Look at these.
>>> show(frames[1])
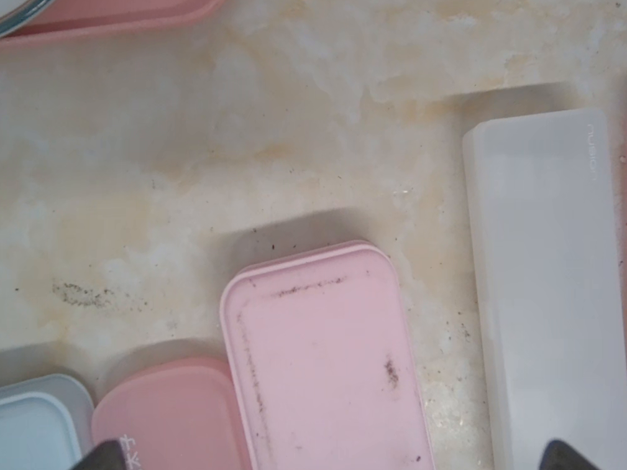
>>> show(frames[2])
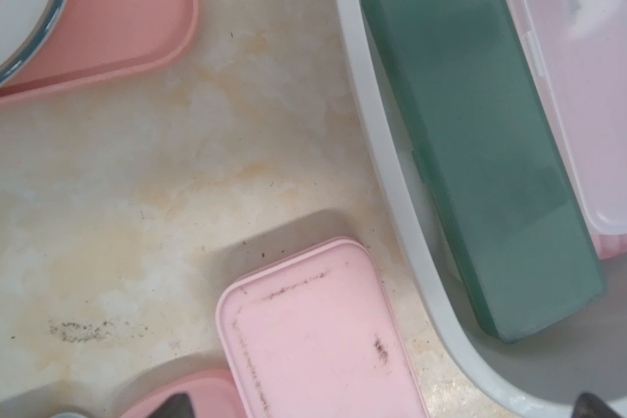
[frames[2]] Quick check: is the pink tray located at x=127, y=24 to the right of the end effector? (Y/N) N
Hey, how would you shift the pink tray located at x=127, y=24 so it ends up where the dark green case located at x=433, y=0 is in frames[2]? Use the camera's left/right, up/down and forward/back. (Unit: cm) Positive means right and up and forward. [+17.4, +0.3, -2.4]
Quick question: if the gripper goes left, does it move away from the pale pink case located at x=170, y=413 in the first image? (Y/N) N
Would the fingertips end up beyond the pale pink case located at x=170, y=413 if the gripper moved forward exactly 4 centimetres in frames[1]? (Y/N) N
